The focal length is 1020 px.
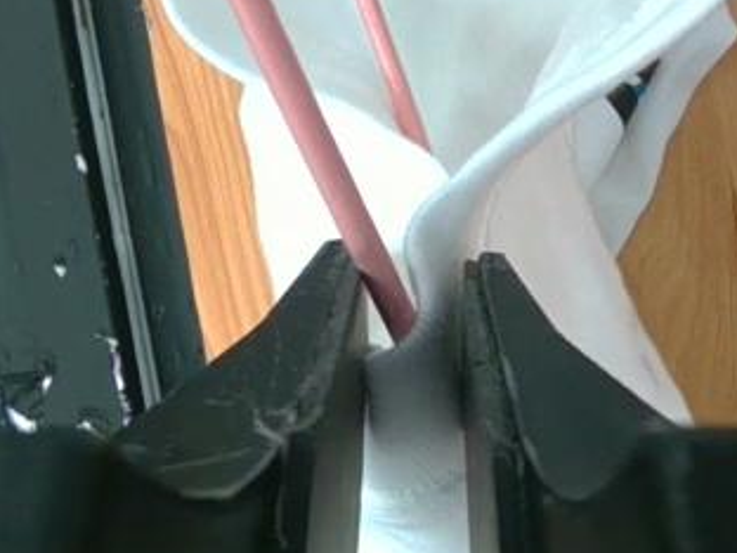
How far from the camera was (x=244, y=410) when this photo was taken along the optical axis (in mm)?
90

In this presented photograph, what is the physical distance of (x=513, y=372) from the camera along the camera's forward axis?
0.10m

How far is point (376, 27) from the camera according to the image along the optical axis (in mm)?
187

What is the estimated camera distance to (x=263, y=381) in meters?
0.10

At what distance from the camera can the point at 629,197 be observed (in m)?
0.31

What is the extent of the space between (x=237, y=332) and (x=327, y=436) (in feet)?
1.00

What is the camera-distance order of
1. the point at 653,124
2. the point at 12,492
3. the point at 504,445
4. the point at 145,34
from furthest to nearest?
the point at 145,34, the point at 653,124, the point at 504,445, the point at 12,492

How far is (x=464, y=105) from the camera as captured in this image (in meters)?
0.19

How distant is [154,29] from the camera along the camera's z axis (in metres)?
0.38

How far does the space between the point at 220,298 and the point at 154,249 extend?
0.127ft

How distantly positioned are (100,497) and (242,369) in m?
0.06

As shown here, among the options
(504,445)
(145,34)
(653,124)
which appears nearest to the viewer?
(504,445)

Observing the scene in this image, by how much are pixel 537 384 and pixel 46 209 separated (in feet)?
1.16

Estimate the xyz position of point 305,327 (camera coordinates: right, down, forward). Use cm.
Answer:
(-0.7, 0.5, 11.3)

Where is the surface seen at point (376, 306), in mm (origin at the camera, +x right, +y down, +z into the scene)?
(1, 3, 133)

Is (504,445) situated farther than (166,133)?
No

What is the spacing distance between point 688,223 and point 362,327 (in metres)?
0.21

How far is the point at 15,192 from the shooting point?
1.370 feet

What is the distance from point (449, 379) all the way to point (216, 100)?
0.26 meters

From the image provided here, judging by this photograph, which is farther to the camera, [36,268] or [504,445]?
[36,268]

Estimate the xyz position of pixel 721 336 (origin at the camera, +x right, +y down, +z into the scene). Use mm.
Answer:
(110, 18, 314)

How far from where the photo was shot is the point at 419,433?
0.14m

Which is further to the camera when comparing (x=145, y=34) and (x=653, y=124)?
(x=145, y=34)
